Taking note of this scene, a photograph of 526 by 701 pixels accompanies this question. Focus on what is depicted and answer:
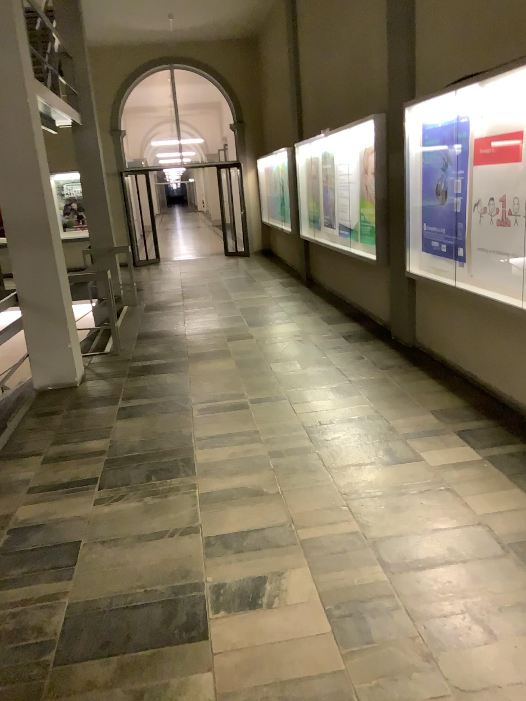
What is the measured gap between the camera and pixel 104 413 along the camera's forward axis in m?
4.51

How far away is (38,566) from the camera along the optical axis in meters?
2.68

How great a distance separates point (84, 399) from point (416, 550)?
10.3ft

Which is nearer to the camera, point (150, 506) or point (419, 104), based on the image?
point (150, 506)

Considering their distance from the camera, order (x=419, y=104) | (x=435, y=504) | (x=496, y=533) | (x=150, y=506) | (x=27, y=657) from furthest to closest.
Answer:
(x=419, y=104) > (x=150, y=506) > (x=435, y=504) > (x=496, y=533) > (x=27, y=657)

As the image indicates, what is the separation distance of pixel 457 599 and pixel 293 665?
0.71m

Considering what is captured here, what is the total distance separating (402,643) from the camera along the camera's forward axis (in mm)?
2066

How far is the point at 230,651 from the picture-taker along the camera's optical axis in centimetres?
209

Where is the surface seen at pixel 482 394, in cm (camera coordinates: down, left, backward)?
(37, -160, -421)

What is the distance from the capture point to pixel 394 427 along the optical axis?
152 inches

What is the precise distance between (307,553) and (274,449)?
1114 mm

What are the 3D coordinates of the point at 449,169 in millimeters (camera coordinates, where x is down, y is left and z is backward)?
(-1322, -1431, -4426)

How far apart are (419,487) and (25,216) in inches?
151

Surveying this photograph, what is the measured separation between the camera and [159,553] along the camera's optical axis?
2.71 m

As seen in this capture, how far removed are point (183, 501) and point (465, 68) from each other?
11.4 ft

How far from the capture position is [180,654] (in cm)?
210

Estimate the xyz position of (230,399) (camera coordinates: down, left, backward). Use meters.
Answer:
(0.45, 0.25, -4.56)

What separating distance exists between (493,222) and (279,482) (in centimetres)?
228

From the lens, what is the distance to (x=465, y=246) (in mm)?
4344

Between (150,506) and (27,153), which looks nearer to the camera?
(150,506)

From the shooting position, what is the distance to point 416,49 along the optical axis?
4.89 metres

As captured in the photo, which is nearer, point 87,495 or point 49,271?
point 87,495

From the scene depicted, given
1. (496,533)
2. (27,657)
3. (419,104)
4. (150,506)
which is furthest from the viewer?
(419,104)
